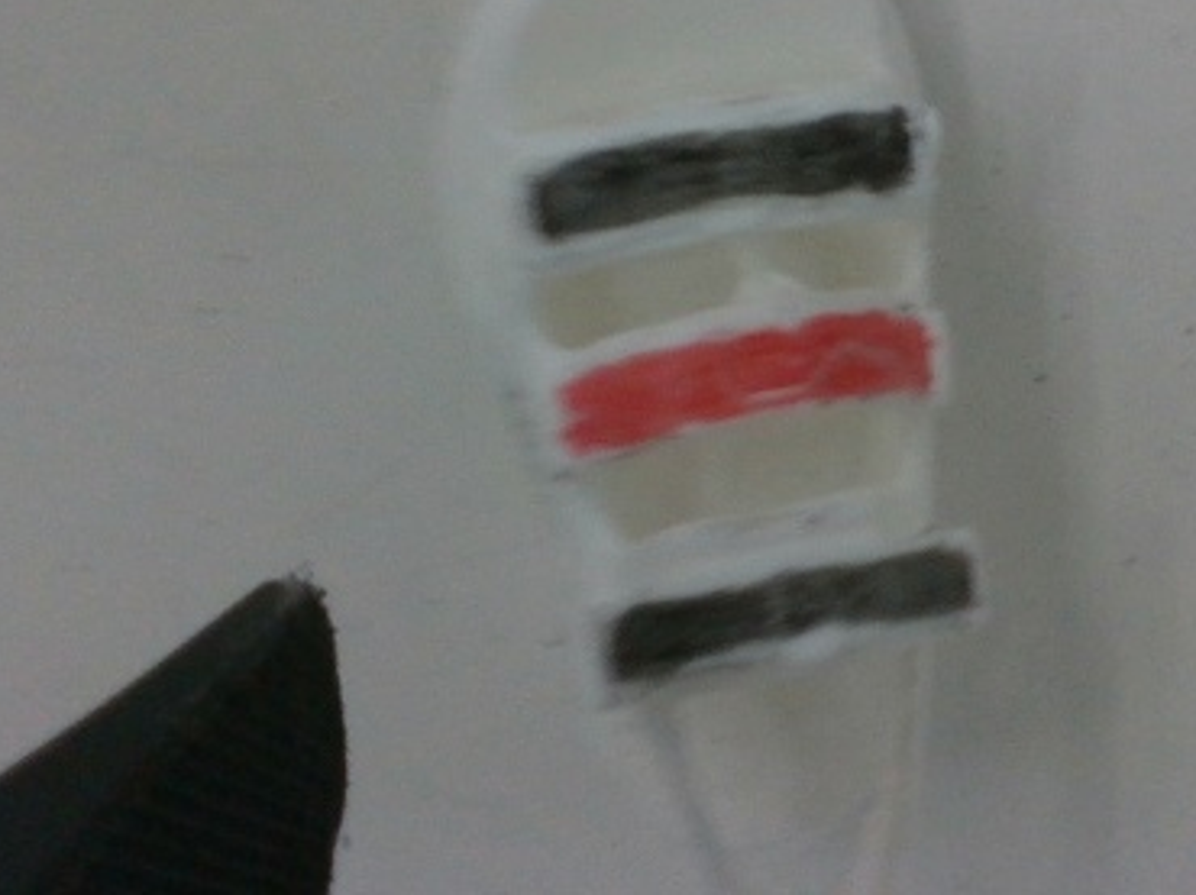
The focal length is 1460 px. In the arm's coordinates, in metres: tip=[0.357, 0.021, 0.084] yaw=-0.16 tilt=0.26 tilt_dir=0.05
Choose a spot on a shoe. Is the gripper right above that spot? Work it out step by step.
Shoe: at (728, 395)
Spot straight below the gripper: (699, 566)
Error right in the picture ≈ 0.003 m
Error up in the picture ≈ 0.017 m
Picture right, in the arm's axes = (cos(yaw), sin(yaw)) = (cos(-0.16), sin(-0.16)) = (0.987, -0.159)
Picture up, in the arm's axes = (-sin(yaw), cos(yaw)) = (0.159, 0.987)
Move = error right · picture right + error up · picture up = 0.003 · (0.987, -0.159) + 0.017 · (0.159, 0.987) = (0.006, 0.016) m
Target = tip + move = (0.357, 0.021) + (0.006, 0.016) = (0.363, 0.037) m
Length of the move = √(0.006² + 0.016²) = 0.017 m
Lined up (within 0.02 m)? 0.017 < 0.02, so yes
